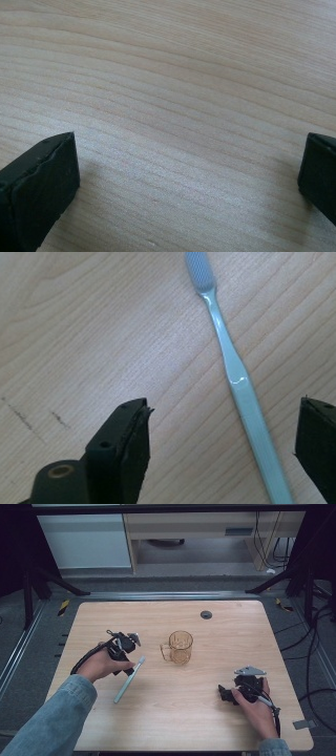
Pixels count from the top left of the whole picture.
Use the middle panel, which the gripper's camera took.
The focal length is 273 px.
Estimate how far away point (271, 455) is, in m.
0.167
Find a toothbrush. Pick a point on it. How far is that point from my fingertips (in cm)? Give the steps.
Where the fingertips would meet: at (217, 420), depth ~ 11.4 cm
Toothbrush: at (242, 387), depth ~ 16.0 cm
Forward = object depth - fingertip depth = 16.0 - 11.4 = 4.6 cm
Right of the fingertips ~ 1.9 cm
Down from the fingertips ~ -1.6 cm
Distance = sqrt(forward**2 + right**2 + down**2) = sqrt(4.6**2 + 1.9**2 + (-1.6)**2) = 5.2 cm
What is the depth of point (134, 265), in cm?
16.2
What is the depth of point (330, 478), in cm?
8.2
